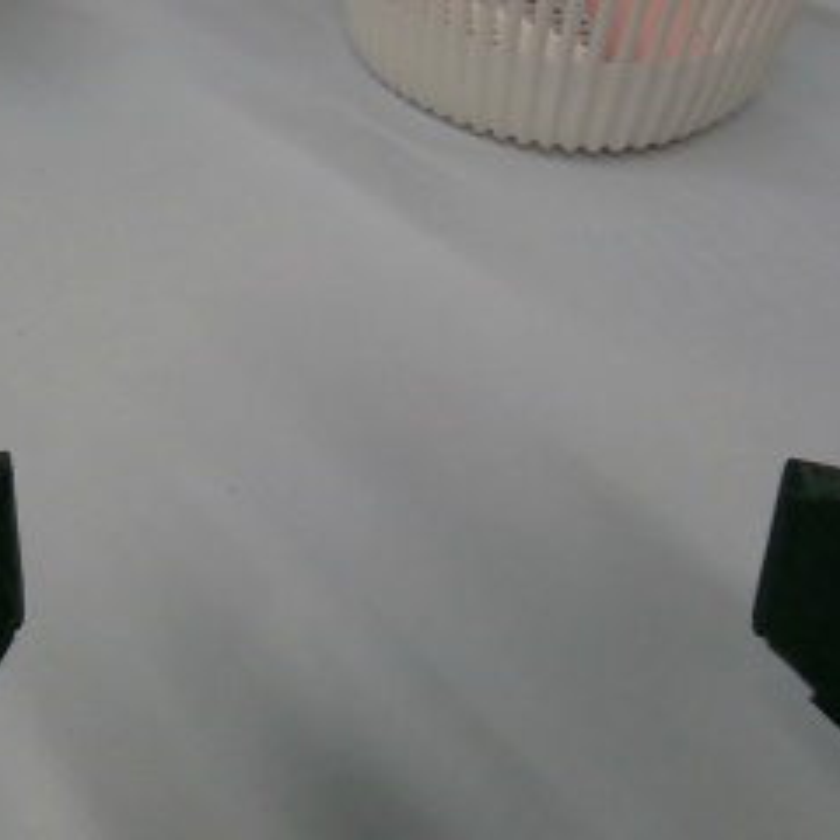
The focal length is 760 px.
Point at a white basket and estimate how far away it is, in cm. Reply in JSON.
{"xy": [642, 68], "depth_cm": 20.8}
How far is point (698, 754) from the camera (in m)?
0.133
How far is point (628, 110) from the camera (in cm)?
21.9
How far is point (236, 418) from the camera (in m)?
0.184
